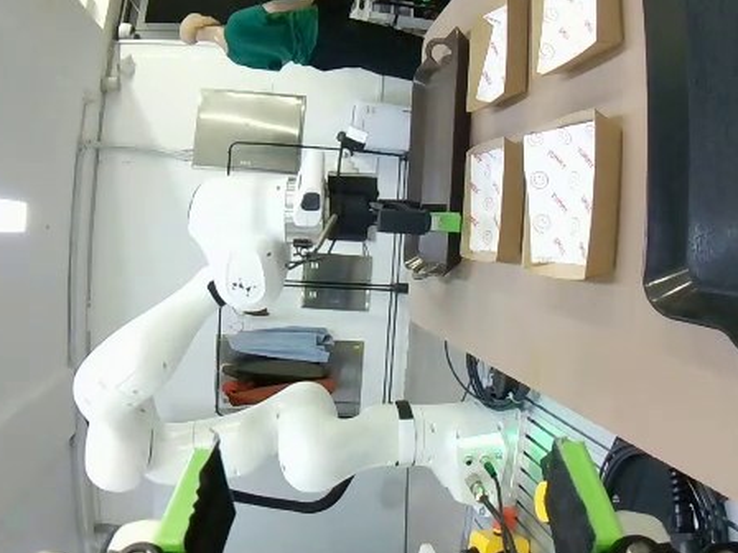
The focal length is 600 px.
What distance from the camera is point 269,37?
2.724 meters

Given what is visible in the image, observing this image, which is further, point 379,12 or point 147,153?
point 147,153

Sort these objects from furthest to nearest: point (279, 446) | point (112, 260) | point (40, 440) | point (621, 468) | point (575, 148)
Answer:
point (112, 260), point (40, 440), point (279, 446), point (621, 468), point (575, 148)

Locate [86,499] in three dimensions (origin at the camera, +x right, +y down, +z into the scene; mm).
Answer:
(-2198, 1714, 4059)

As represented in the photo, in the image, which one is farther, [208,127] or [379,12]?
[208,127]

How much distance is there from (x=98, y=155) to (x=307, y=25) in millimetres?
2318

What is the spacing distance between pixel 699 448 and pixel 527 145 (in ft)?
1.142

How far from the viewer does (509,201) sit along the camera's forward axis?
2.174 feet

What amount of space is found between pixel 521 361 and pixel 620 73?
329 millimetres

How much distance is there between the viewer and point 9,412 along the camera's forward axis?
2.877 m

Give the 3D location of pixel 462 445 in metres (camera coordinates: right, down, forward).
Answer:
(0.156, 0.284, 0.972)

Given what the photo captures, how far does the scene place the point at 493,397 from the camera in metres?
0.989

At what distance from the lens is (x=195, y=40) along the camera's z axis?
284.8 cm

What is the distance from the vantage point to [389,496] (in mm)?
4560

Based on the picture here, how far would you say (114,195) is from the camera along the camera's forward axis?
4.253 metres

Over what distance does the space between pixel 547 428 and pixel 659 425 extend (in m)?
0.487

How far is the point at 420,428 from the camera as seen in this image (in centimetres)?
98.5

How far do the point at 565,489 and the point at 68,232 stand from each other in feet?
13.974

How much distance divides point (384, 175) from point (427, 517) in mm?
2539

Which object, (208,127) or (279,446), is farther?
(208,127)

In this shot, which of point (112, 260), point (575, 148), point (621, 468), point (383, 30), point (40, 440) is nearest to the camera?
point (575, 148)

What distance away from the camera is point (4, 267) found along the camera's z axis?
281.0cm

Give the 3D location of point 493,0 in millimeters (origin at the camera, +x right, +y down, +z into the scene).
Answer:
(172, -388, 766)
